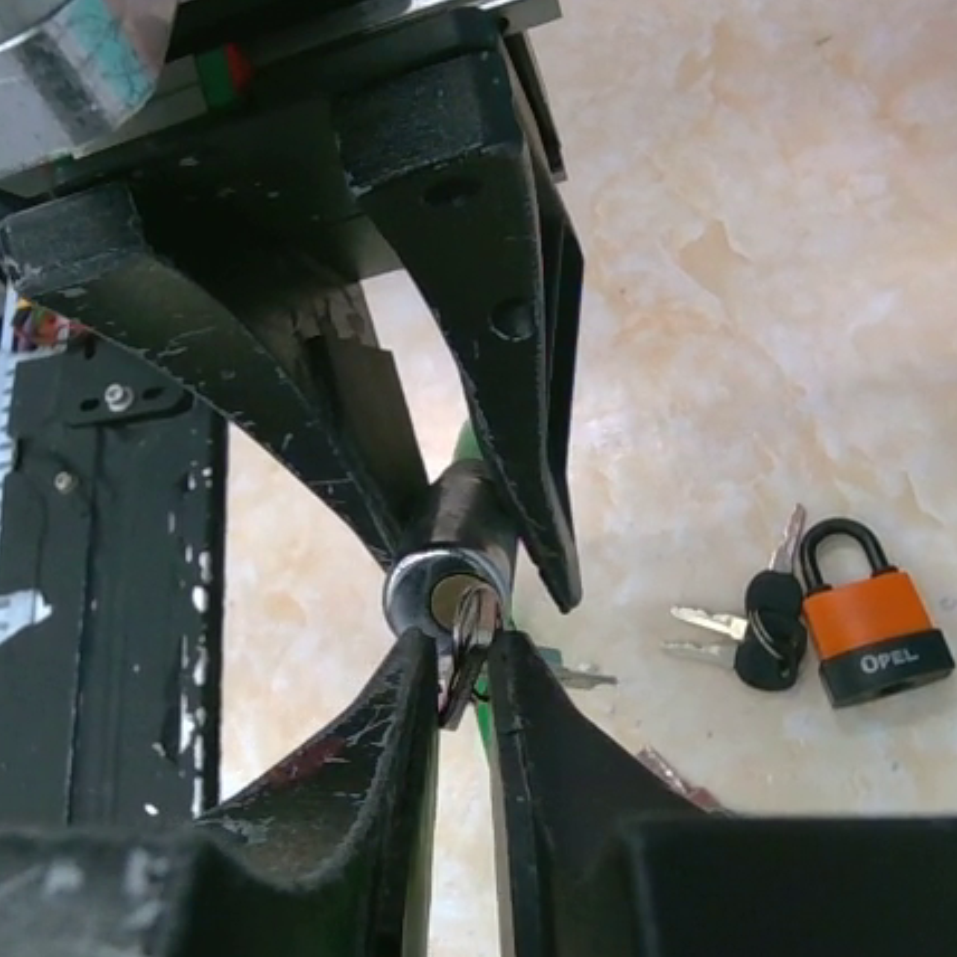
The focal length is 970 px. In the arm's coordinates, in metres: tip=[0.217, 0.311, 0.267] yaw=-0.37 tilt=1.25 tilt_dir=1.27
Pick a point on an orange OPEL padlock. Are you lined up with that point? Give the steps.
Orange OPEL padlock: pixel (882, 647)
Where the gripper would land if lowered straight down: (600, 795)
Offset right in the picture ≈ 0.107 m
Offset up in the picture ≈ 0.049 m
Picture right, in the arm's axes = (cos(yaw), sin(yaw)) = (cos(-0.37), sin(-0.37)) = (0.932, -0.362)
Picture up, in the arm's axes = (-sin(yaw), cos(yaw)) = (0.362, 0.932)
Move = offset right × picture right + offset up × picture up = 0.107 × (0.932, -0.362) + 0.049 × (0.362, 0.932) = (0.117, 0.007) m
New position = tip + move = (0.217, 0.311) + (0.117, 0.007) = (0.334, 0.318) m
Length of the move = √(0.117² + 0.007²) = 0.117 m
Lined up (within 0.02 m)? 0.117 ≥ 0.02, so no
